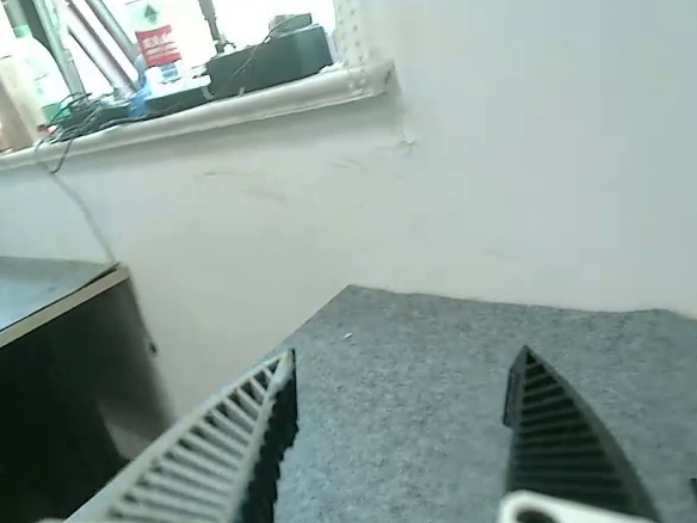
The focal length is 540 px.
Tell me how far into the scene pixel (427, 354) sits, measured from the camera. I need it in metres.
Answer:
about 0.534 m
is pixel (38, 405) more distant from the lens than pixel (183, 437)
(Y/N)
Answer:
Y
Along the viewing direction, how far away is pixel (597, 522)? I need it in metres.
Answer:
about 0.072 m
